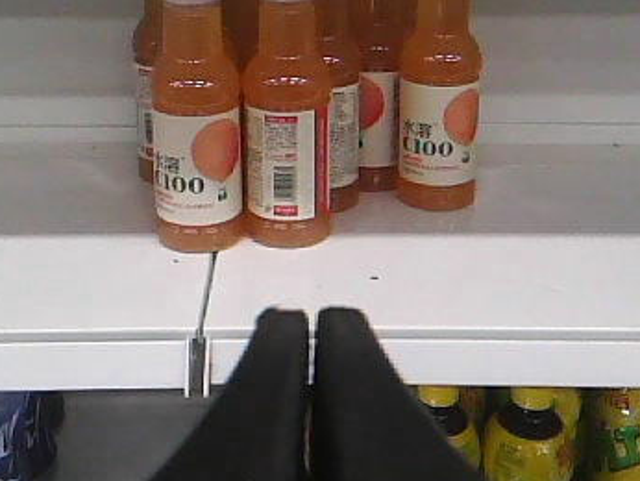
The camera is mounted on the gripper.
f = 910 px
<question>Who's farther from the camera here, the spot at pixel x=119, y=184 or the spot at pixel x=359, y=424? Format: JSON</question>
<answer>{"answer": "spot at pixel x=119, y=184"}</answer>
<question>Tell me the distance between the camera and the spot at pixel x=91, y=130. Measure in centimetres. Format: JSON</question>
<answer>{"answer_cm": 86.0}</answer>
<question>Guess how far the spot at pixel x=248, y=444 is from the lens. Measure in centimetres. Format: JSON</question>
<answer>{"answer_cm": 8.5}</answer>
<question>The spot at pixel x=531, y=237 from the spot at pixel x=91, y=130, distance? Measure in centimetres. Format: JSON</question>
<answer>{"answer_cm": 42.3}</answer>
